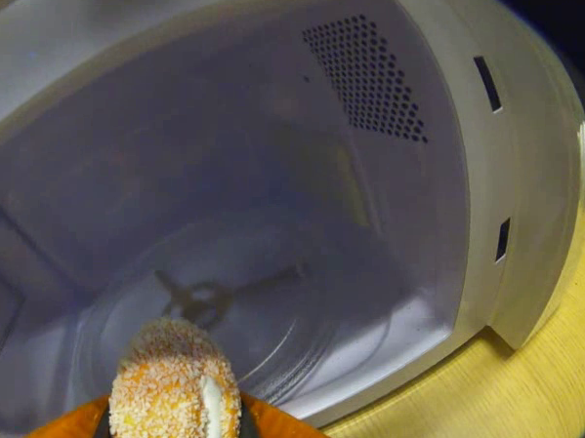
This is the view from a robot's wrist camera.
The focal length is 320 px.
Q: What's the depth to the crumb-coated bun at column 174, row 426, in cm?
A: 8.3 cm
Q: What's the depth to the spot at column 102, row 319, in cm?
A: 24.8 cm
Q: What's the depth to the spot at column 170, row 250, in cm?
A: 32.8 cm
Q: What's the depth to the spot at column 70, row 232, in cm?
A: 27.0 cm
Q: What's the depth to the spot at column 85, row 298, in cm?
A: 28.0 cm
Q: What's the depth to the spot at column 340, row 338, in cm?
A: 17.5 cm
